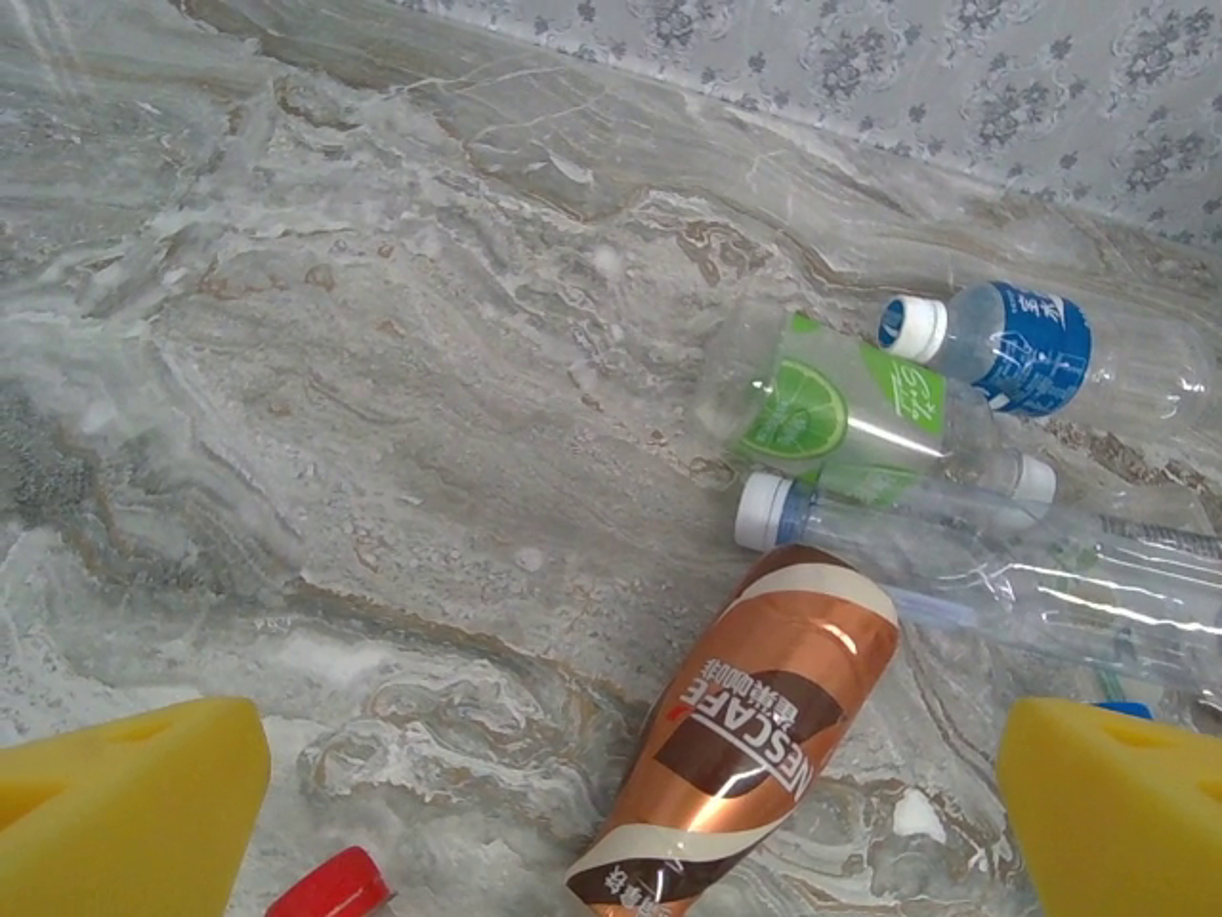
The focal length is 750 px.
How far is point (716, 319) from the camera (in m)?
0.389
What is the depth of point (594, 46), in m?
0.487
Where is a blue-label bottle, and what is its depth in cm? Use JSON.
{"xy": [1020, 348], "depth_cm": 34.8}
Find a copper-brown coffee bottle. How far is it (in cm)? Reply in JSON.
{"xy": [755, 753], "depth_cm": 22.5}
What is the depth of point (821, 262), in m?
0.430
